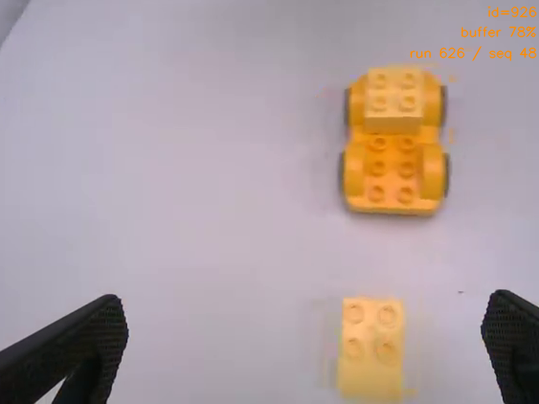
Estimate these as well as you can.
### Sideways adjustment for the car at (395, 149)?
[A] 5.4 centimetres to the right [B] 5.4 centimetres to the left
A

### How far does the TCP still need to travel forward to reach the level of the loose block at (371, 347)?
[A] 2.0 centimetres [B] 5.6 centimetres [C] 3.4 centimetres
B

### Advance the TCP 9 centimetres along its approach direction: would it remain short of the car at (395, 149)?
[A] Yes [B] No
A

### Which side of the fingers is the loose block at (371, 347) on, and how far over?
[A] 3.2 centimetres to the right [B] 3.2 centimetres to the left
A

